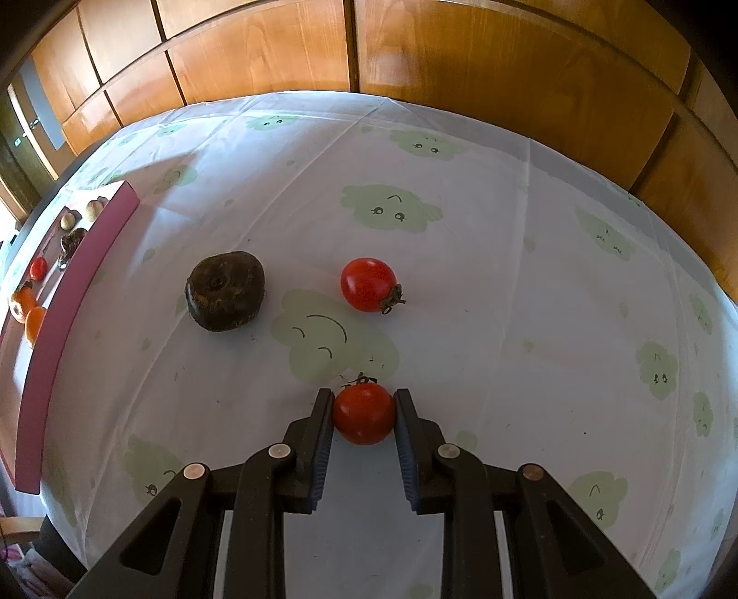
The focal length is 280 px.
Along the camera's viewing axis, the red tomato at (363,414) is 10.3 centimetres out.
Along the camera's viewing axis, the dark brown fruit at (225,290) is 12.4 centimetres out.
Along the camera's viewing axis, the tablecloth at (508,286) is 14.9 centimetres out.
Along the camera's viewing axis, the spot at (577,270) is 15.3 centimetres out.
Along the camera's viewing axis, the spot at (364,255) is 15.8 centimetres out.
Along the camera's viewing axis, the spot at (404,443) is 8.7 centimetres out.
